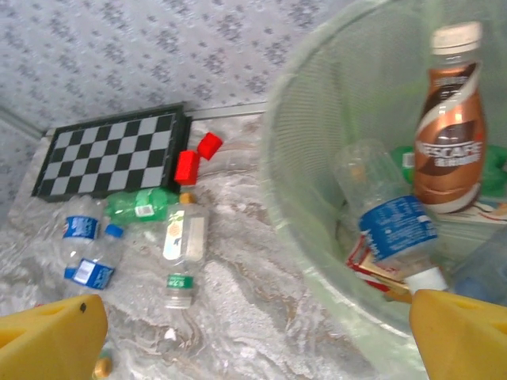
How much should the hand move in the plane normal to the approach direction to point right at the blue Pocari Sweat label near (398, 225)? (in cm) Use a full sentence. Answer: In the end effector's frame, pointing the fingers straight at the blue Pocari Sweat label near (398, 225) calls for a shift of 13.2 centimeters right and 7.8 centimeters down.
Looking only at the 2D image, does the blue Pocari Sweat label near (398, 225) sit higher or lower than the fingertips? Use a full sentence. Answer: The blue Pocari Sweat label near (398, 225) is higher in the 2D image.
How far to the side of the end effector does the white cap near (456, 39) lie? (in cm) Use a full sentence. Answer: The TCP must translate sideways to align with the white cap near (456, 39), by 15.5 centimeters right.
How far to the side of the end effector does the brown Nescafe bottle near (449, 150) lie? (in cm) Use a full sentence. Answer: The TCP must translate sideways to align with the brown Nescafe bottle near (449, 150), by 16.9 centimeters right.
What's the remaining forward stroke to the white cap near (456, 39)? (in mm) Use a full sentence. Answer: The fingertips would draw even with the white cap near (456, 39) after a forward move of 192 millimeters.
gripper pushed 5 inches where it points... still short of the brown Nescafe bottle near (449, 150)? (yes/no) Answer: yes
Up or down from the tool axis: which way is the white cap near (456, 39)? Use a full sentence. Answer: For pointing at the white cap near (456, 39), the required vertical shift in the gripper frame is up.
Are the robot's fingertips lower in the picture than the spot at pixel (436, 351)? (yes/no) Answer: No.
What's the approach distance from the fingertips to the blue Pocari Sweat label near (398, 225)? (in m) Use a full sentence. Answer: The fingertips would draw even with the blue Pocari Sweat label near (398, 225) after a forward move of 0.172 meters.
